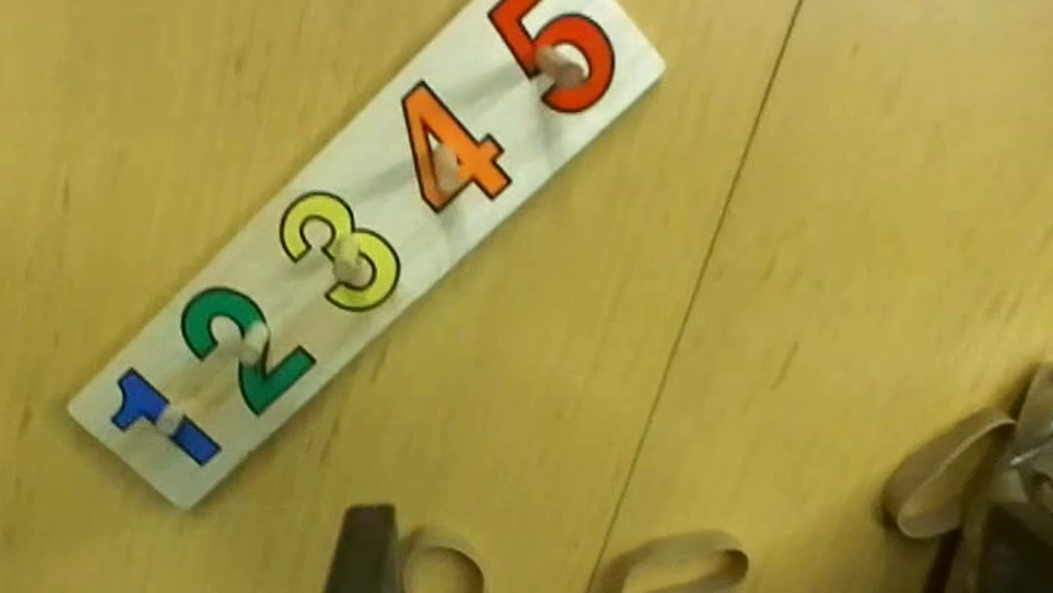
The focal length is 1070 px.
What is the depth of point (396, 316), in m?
0.344
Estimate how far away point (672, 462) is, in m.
0.376
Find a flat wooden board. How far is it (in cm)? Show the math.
Pixel: (286, 271)
Opposite edges: (306, 166), (428, 289)
Size in the image = √((428 − 306)² + (289 − 166)²) = 173 px
Actual size ≈ 5.2 cm
Distance from the camera = focal length × actual size ÷ size in the image = 1070 × 5.2 ÷ 173 = 32.2 cm
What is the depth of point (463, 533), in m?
0.383
